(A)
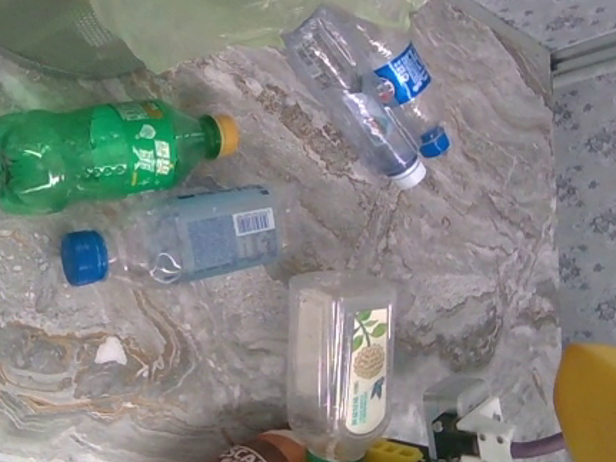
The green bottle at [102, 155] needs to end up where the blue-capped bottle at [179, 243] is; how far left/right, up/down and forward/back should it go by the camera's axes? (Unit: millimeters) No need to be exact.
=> 42 to the right, then 54 down, then 21 forward
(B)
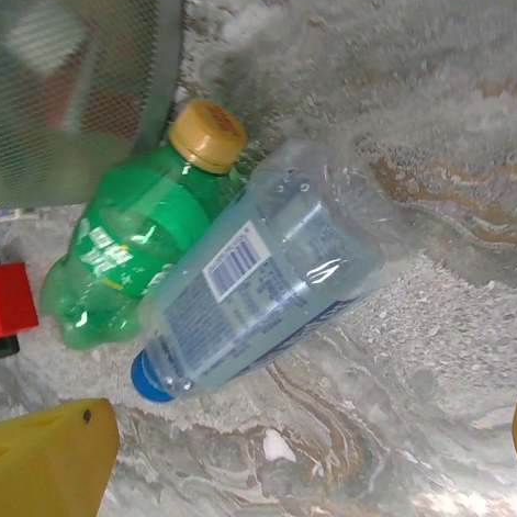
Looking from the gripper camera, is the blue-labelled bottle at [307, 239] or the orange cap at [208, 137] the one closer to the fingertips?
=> blue-labelled bottle
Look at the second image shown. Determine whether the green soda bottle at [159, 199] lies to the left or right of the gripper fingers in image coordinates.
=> left
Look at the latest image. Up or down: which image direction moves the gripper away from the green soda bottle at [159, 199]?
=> down
